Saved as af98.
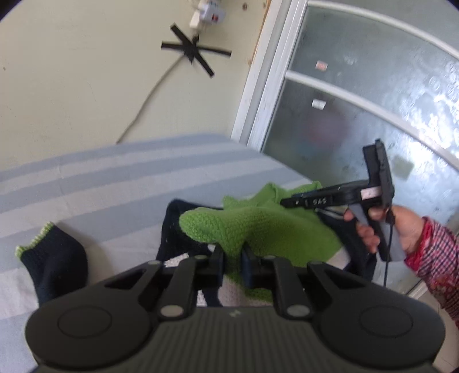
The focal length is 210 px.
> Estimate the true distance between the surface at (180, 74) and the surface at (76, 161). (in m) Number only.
0.330
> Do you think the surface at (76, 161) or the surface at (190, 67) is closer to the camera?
surface at (76, 161)
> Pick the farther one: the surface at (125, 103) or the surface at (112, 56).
surface at (125, 103)
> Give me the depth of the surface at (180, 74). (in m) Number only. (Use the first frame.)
0.472
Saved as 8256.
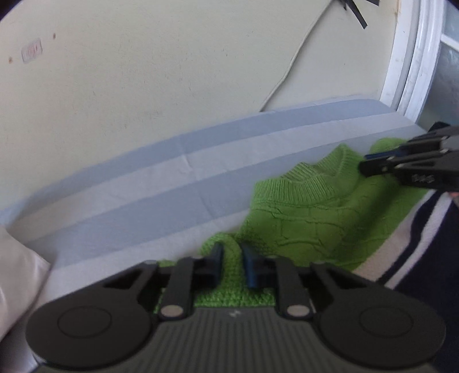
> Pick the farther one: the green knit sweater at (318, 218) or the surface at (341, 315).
green knit sweater at (318, 218)
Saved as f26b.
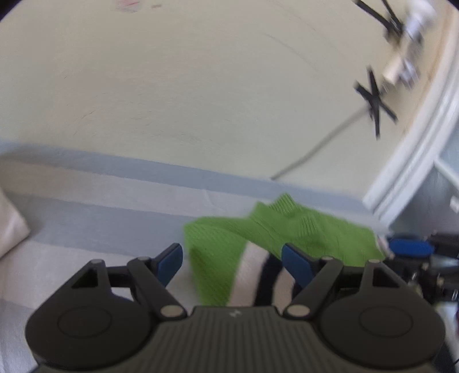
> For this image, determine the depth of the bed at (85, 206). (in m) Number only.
0.178
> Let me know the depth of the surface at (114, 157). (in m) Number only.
0.268
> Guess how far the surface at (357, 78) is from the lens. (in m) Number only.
0.318
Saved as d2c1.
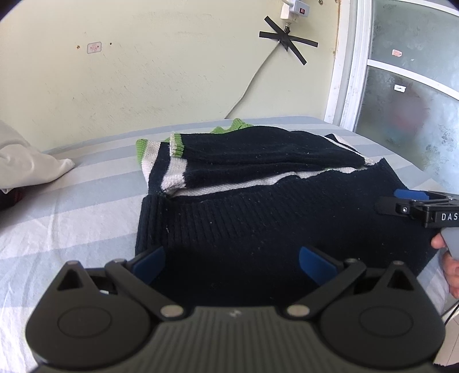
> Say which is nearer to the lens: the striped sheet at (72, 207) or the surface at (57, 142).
striped sheet at (72, 207)
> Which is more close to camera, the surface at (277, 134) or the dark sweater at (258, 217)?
dark sweater at (258, 217)
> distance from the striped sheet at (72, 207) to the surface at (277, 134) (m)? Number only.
0.313
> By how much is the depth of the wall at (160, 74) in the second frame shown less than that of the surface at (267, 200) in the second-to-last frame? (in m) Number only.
0.082
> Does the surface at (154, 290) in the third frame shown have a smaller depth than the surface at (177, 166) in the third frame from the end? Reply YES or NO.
YES
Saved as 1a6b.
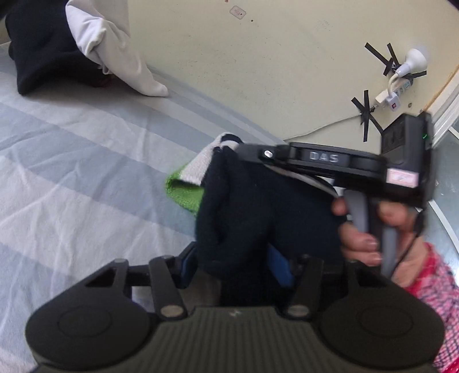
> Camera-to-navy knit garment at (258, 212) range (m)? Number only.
0.147
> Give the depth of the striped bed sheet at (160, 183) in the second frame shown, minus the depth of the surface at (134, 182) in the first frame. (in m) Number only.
-0.087
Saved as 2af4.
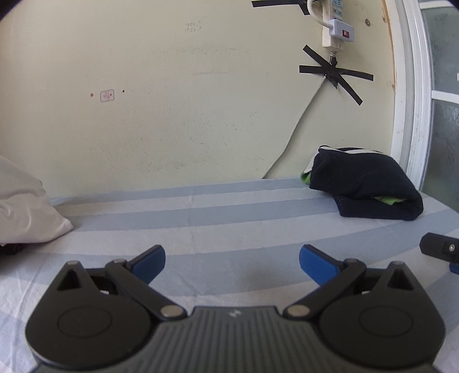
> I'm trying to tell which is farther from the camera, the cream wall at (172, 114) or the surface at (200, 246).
cream wall at (172, 114)
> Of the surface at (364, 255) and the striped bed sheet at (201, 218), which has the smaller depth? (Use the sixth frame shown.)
surface at (364, 255)
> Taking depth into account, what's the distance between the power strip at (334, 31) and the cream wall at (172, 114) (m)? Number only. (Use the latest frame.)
0.388
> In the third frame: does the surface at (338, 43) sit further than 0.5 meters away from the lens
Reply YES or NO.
NO
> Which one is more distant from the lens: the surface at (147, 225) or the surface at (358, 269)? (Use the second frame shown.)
surface at (147, 225)
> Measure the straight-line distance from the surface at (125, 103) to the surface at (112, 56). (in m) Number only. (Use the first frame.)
0.123
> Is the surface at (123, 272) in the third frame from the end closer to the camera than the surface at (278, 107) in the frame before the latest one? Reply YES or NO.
YES
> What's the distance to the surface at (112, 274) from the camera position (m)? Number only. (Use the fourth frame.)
0.077
